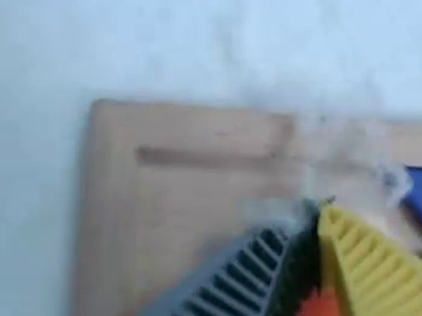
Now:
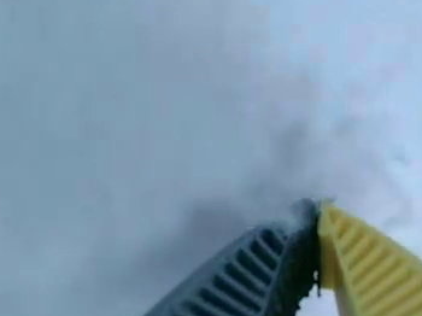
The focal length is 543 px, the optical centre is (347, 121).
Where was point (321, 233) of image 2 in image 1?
on the gripper
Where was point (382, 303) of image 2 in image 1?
moved
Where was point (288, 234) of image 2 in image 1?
on the gripper
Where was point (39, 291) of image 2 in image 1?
out of view
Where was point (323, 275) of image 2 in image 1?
on the gripper
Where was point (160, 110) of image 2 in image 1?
out of view
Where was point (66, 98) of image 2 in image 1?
out of view
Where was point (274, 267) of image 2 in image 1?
on the gripper
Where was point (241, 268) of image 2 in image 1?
on the gripper
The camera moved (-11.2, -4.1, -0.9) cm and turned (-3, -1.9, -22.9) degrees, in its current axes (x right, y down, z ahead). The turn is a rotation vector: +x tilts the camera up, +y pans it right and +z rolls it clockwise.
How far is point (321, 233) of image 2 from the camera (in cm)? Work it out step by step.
Match in image 1: it moves with the camera, so can't triangulate
Depth by eye ≈ 11.5 cm
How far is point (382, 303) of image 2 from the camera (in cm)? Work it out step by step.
Match in image 1: it moved, so can't triangulate
Depth by eye ≈ 9.5 cm
